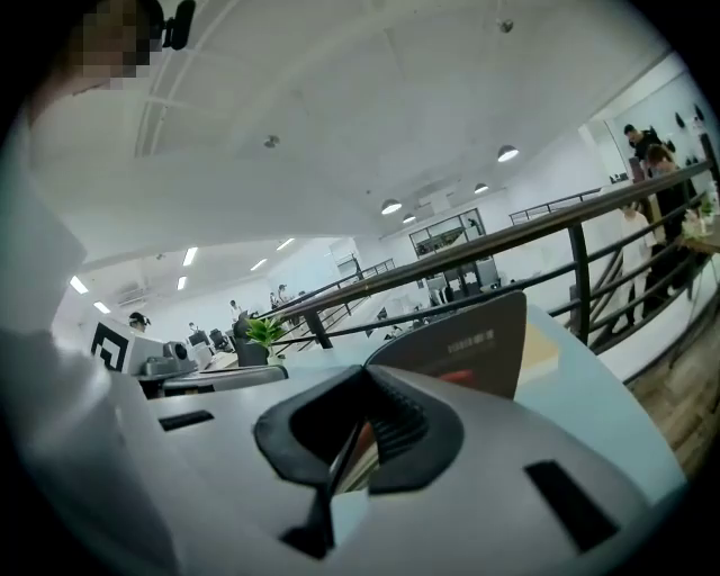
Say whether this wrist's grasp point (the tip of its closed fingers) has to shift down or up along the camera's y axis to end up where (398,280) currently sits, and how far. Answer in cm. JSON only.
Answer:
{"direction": "up", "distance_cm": 6.1}

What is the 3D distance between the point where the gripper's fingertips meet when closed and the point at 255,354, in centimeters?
133.3

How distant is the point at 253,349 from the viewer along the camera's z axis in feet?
3.593

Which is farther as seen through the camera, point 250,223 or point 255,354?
point 250,223

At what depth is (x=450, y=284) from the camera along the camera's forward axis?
706.1 cm

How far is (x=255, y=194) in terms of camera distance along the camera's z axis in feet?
7.889

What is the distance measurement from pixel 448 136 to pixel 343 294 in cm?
476.8

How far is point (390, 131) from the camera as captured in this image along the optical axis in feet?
8.962

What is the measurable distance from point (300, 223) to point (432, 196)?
505.7cm

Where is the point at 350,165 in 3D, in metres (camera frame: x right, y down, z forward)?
(-0.346, -2.669, 3.438)

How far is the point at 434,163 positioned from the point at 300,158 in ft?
12.502

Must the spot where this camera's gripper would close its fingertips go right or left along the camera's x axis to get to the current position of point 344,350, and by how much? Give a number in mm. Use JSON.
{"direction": "left", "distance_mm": 92}

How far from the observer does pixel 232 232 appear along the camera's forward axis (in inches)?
86.24

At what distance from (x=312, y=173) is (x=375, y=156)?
58.77 inches

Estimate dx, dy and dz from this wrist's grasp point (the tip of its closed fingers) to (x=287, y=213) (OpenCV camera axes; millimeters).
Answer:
(-1527, -1415, 2925)

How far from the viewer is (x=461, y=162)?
14.391 ft

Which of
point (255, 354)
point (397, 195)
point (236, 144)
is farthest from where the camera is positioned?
point (397, 195)

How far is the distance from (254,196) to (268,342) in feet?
9.524

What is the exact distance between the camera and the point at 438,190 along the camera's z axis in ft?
19.018

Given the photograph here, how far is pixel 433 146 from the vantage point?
136.88 inches

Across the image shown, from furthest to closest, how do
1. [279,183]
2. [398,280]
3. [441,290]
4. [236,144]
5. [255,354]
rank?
[441,290] > [279,183] > [236,144] > [255,354] > [398,280]

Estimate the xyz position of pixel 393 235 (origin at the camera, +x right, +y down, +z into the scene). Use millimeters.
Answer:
(1256, -2129, 7511)

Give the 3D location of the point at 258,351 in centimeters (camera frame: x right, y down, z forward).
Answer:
(-77.7, 50.1, 106.2)

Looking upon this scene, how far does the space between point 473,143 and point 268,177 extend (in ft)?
16.967

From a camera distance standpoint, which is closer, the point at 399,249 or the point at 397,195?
the point at 397,195

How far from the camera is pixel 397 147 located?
10.771 ft

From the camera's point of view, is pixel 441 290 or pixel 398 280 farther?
pixel 441 290
